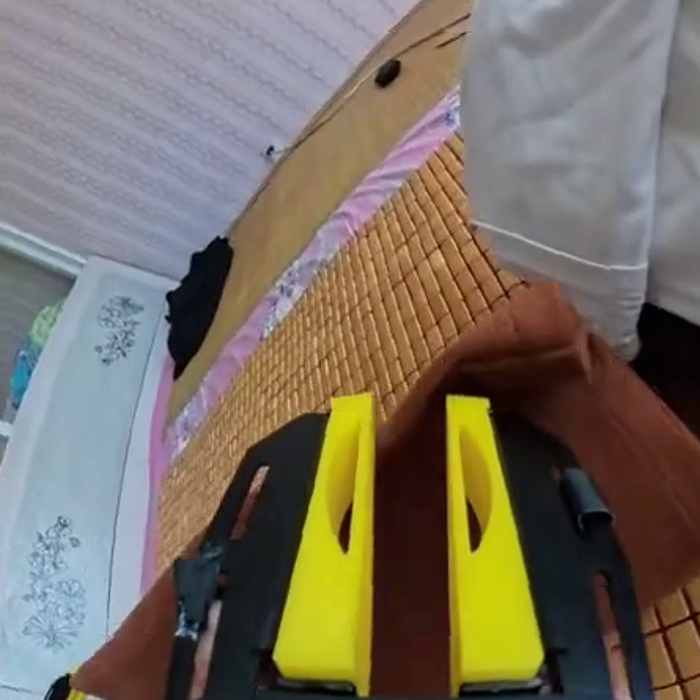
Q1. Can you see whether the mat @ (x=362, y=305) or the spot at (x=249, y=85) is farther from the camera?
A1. the spot at (x=249, y=85)

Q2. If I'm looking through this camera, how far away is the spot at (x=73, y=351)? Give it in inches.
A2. 65.9 in

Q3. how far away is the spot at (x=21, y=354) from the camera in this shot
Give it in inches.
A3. 68.5 in

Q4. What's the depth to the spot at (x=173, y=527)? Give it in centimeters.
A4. 111.9 cm

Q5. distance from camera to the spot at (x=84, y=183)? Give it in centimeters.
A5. 177.2 cm

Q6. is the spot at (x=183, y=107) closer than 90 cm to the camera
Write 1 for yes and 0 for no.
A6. 0

